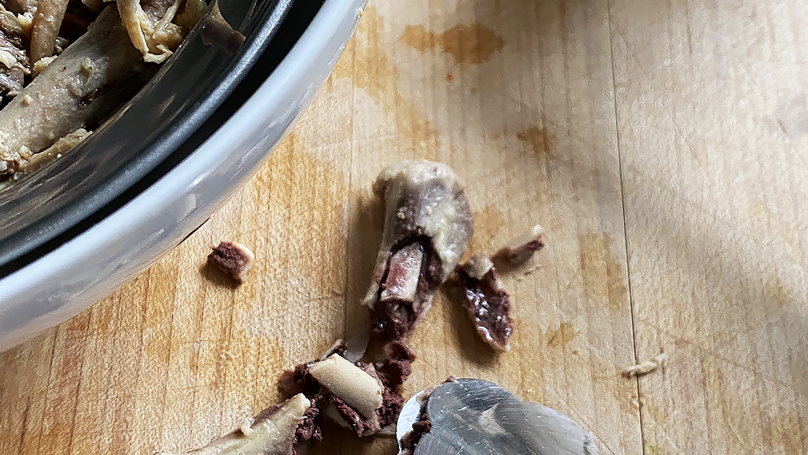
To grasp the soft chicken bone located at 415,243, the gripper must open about 0.7 inches.
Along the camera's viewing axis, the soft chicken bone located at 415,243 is 13.0 inches out.
